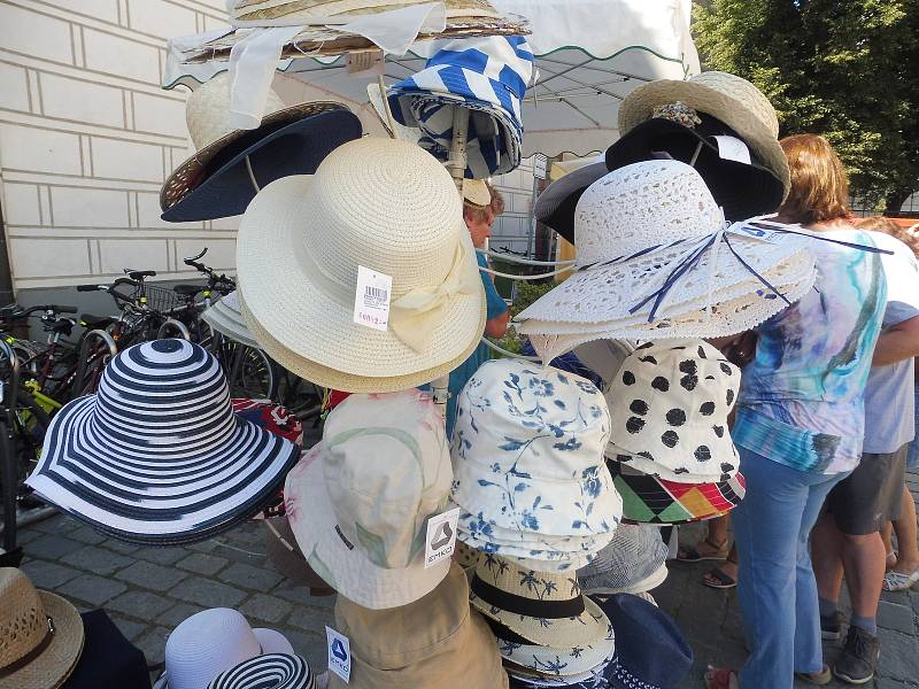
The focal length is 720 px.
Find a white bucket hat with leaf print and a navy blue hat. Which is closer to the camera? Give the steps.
White bucket hat with leaf print: at (373, 497), depth ≈ 84.3 cm
Navy blue hat: at (263, 167), depth ≈ 130.2 cm
Comparison: 84.3 < 130.2
Closer: white bucket hat with leaf print
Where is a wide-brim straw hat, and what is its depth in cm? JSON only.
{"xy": [161, 450], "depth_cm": 105.8}
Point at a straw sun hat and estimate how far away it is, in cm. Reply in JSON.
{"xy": [347, 239], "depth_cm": 92.2}
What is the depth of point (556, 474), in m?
0.95
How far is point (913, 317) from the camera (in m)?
1.66
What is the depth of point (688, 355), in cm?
113.5
